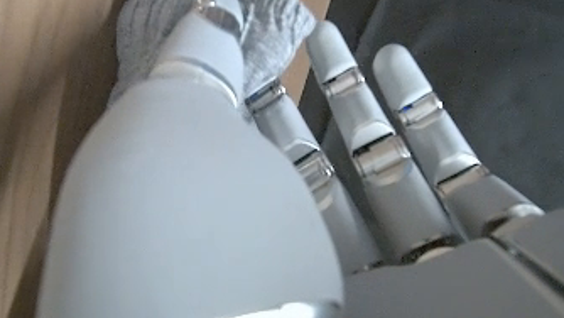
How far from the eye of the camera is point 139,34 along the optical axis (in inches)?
5.68

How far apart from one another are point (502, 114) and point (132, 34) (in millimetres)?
469

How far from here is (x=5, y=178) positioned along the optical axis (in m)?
0.135

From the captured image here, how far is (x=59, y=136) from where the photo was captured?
15.5 centimetres

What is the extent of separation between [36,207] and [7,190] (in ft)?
0.057

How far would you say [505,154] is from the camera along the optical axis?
1.575 feet

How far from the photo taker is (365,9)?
21.02 inches

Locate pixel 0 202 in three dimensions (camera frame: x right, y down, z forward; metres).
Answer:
(-0.108, 0.015, 0.136)

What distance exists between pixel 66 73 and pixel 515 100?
497 mm

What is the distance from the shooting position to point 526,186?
0.473 metres

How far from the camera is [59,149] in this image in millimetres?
157

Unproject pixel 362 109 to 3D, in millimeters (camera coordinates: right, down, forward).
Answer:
(28, -16, 135)

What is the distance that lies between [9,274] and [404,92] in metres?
0.172

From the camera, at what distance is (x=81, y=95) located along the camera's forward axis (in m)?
0.160

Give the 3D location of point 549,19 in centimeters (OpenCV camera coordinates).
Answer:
(31.2, -14.9, 47.4)

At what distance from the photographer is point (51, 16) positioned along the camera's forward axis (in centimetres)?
13.6
